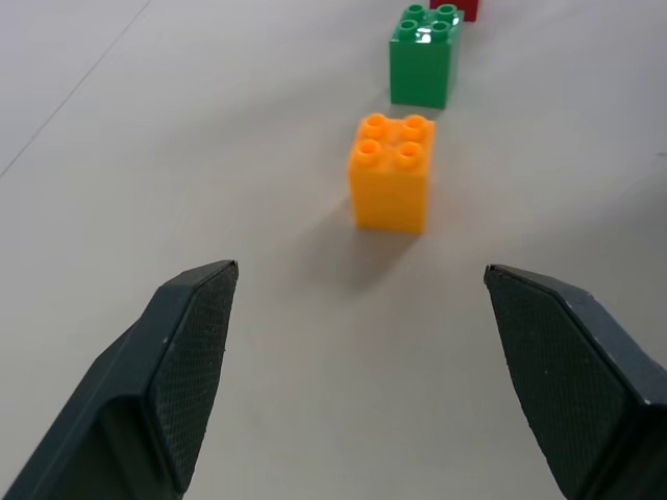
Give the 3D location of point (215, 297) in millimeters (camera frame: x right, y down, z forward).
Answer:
(-24, 9, 83)

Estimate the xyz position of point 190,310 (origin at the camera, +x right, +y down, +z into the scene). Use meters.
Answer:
(-0.024, 0.010, 0.070)

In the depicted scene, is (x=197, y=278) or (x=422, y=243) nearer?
(x=197, y=278)

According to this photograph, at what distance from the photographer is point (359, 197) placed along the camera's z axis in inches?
7.21

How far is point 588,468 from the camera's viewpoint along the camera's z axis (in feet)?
0.21

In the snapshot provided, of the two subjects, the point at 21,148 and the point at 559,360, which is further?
the point at 21,148

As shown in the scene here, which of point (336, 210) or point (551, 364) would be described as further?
point (336, 210)

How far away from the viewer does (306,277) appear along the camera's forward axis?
18.3cm

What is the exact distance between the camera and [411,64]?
0.22 metres

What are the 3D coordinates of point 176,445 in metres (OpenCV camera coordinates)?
(-0.025, 0.031, 0.065)

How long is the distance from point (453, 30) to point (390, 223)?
0.12 meters

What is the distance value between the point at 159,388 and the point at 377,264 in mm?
130

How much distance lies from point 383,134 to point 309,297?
0.253 ft

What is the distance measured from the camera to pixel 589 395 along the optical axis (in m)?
0.07

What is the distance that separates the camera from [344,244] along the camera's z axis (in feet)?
0.62

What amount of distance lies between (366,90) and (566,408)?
225mm

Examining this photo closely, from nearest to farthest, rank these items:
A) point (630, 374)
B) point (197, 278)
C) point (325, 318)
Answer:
point (630, 374), point (197, 278), point (325, 318)

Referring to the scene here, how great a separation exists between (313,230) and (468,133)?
96mm

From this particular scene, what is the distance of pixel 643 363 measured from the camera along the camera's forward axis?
61 millimetres

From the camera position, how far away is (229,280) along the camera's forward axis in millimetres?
96

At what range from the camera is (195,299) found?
0.07 meters

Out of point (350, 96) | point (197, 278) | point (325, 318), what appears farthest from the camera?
point (350, 96)
